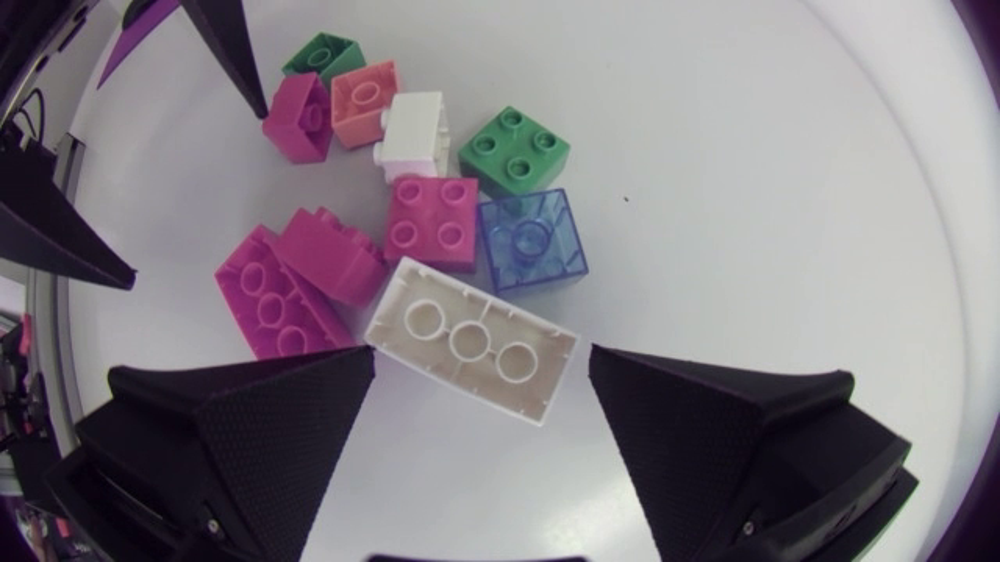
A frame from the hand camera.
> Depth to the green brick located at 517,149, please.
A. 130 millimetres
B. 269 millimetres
A. 130 millimetres
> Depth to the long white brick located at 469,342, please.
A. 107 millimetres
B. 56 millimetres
A. 107 millimetres
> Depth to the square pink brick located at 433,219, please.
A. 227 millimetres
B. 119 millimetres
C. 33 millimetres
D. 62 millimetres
B. 119 millimetres
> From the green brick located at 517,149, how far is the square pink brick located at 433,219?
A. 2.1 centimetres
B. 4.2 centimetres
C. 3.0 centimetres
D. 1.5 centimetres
B. 4.2 centimetres
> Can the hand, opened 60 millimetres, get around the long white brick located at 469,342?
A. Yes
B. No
A. Yes
